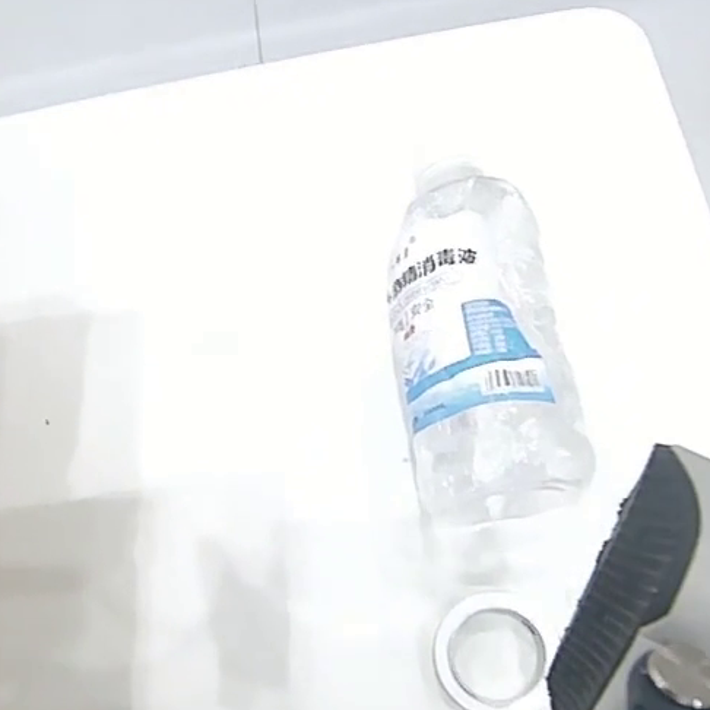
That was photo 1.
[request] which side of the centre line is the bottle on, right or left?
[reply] right
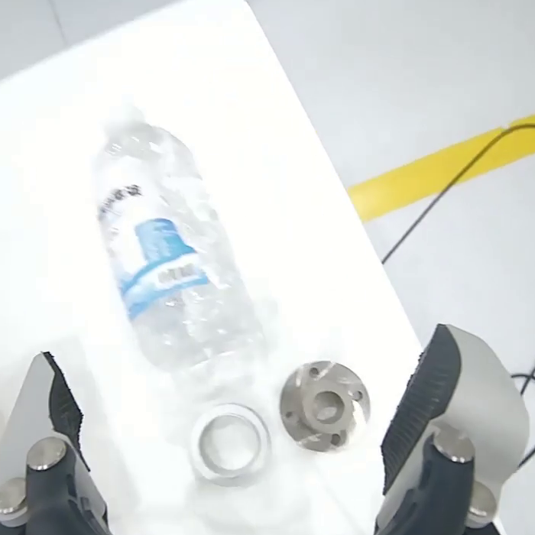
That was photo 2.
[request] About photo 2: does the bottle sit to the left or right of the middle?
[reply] left
